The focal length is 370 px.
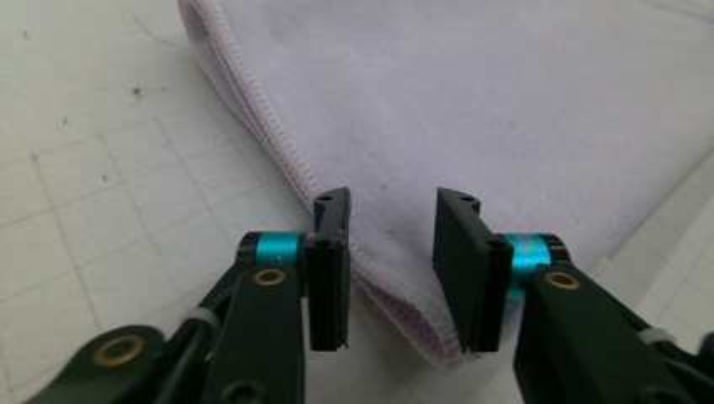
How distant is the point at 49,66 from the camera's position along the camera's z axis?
0.475ft

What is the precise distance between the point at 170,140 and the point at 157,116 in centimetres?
1.4

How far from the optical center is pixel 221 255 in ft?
0.375

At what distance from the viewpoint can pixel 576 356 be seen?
52 mm

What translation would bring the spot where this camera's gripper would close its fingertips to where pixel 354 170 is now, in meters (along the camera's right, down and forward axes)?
(-0.011, -0.018, 0.011)

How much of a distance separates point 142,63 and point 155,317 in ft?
0.372

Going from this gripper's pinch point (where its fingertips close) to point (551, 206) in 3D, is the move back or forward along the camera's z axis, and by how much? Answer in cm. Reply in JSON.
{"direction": "forward", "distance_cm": 2.6}

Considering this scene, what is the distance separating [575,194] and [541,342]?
4.19 inches

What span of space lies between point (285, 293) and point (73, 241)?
84mm

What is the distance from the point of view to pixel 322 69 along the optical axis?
16.1cm

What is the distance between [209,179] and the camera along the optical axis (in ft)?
0.424

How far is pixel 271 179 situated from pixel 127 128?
0.058m

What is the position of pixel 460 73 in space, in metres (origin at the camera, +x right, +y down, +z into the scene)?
(0.051, -0.064, 0.182)

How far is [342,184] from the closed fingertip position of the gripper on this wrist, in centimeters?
2.0

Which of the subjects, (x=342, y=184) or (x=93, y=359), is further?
(x=342, y=184)

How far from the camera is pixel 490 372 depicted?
109 mm

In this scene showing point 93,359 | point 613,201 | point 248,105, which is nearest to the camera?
point 93,359

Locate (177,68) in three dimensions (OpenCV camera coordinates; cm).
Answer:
(-7.8, -5.8, 15.9)

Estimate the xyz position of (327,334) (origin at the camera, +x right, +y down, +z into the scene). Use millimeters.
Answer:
(-6, 27, 74)

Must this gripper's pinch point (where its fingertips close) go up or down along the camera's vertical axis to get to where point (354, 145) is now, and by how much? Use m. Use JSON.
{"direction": "up", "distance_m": 0.028}

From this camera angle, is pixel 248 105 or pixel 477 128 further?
pixel 477 128

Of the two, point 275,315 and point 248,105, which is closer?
point 275,315

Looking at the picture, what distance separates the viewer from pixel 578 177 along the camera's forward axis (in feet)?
0.521

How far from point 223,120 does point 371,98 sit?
6.2cm

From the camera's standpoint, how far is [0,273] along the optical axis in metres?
0.099

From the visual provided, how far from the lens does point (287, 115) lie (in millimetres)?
136

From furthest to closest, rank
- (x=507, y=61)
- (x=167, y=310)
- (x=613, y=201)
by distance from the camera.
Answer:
(x=507, y=61)
(x=613, y=201)
(x=167, y=310)
